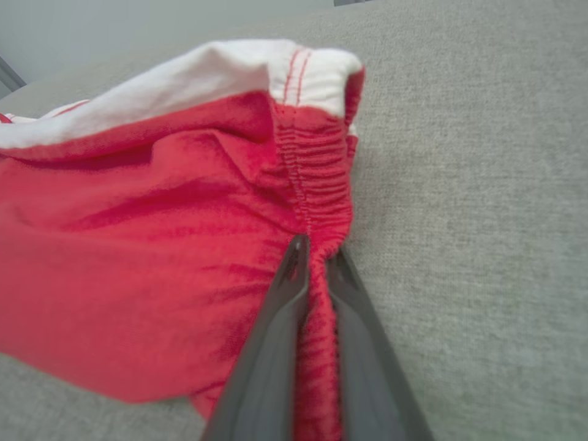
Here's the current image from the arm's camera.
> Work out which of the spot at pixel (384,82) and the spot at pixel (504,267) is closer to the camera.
The spot at pixel (504,267) is closest.
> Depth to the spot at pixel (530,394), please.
The depth is 0.063 m.
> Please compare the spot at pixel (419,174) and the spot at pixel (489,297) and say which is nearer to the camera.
It's the spot at pixel (489,297).
